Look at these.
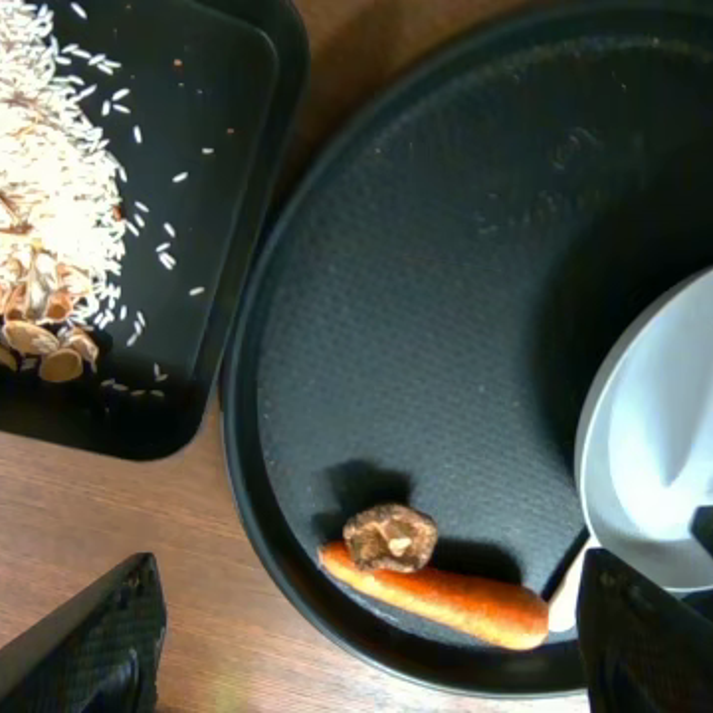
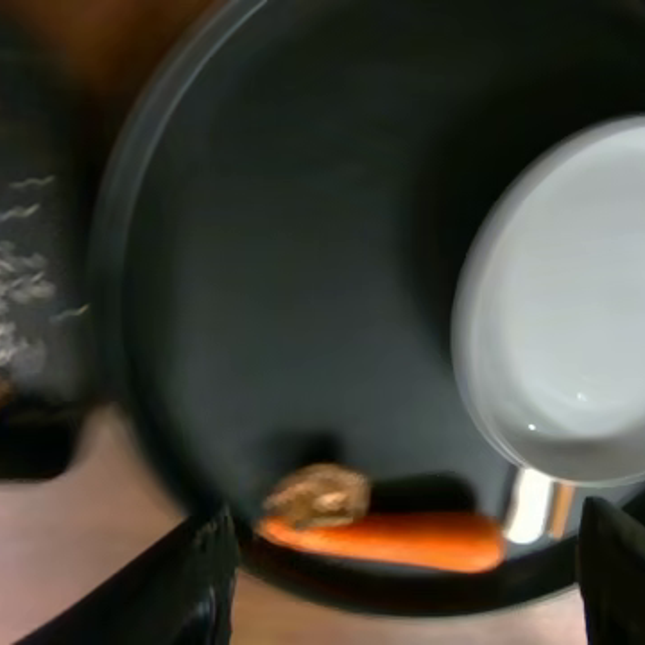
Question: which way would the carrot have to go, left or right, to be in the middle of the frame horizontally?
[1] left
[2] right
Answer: [1]

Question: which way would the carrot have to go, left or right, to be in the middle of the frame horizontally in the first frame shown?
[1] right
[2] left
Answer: [2]

